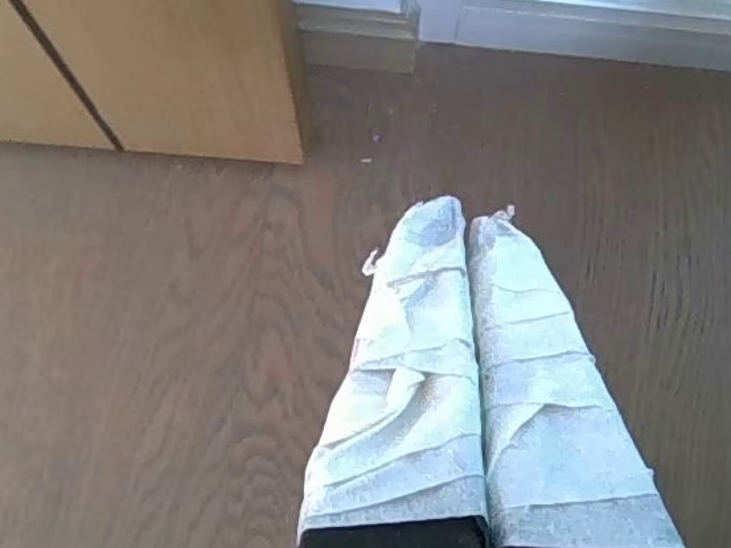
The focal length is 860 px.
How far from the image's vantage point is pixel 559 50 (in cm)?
78.6

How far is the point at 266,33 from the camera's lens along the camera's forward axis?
53.3 cm

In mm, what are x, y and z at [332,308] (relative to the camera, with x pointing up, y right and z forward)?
(-29, -27, 730)

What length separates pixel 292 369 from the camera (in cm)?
71.6

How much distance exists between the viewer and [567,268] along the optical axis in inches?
29.07

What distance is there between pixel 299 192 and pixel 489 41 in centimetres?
22.2

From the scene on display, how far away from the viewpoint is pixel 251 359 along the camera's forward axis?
0.72 meters

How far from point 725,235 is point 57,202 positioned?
1.905ft

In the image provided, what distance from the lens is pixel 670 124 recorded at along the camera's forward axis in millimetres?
776

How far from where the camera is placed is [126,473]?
693 mm

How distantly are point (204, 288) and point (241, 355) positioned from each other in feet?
0.22

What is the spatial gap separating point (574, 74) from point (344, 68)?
21.0cm

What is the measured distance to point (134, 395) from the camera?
0.71 metres

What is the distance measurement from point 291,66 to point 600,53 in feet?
1.09

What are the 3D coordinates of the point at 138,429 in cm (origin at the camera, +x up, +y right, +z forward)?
(-12.6, -18.3, 70.2)

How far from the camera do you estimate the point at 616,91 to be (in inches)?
30.84

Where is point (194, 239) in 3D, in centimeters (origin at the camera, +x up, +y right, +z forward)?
(3.0, -14.5, 74.3)

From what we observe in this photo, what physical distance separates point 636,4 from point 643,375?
0.32 metres
